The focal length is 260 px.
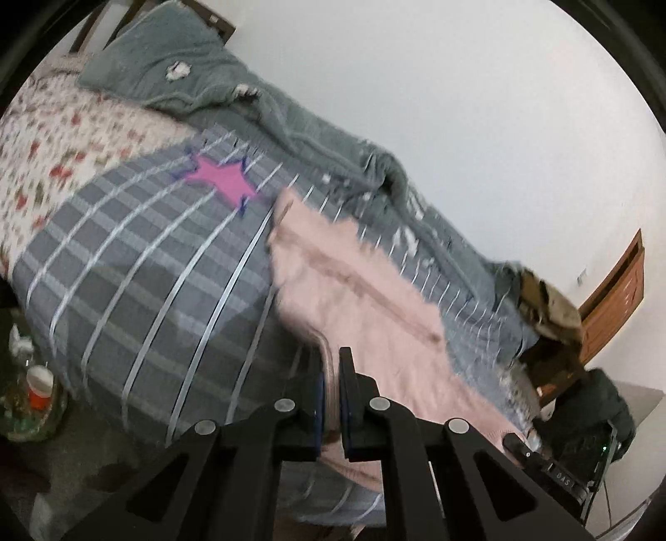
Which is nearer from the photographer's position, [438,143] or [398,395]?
[398,395]

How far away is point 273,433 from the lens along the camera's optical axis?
65 mm

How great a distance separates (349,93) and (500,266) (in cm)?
89.5

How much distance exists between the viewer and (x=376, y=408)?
0.249 ft

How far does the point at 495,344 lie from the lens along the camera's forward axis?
717 millimetres

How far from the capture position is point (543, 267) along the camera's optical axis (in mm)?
1061

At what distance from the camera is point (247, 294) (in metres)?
0.236

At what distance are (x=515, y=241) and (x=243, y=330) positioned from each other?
4.290 ft

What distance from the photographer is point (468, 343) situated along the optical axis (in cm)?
62.2

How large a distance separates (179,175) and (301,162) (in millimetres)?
327

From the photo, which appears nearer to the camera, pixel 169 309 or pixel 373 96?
pixel 169 309

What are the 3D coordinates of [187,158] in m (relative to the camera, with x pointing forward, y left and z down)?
(0.318, 0.220, -0.204)

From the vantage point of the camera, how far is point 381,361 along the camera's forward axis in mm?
288

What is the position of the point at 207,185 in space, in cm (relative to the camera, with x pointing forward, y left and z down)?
(30.4, 16.8, -14.3)

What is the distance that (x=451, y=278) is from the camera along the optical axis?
70.6 cm

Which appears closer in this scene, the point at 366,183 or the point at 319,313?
the point at 319,313

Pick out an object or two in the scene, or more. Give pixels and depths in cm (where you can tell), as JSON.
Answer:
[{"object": "red cup", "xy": [39, 384]}, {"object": "rumpled grey-green quilt", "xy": [232, 95], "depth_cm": 40.8}, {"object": "pink knit sweater", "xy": [366, 299], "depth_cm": 36.5}, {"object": "brown garment", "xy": [549, 307], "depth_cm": 67.6}, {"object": "floral sheet", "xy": [62, 137]}, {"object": "grey checked bedspread", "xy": [137, 266], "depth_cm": 17.4}]

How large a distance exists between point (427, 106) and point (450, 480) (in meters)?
1.116
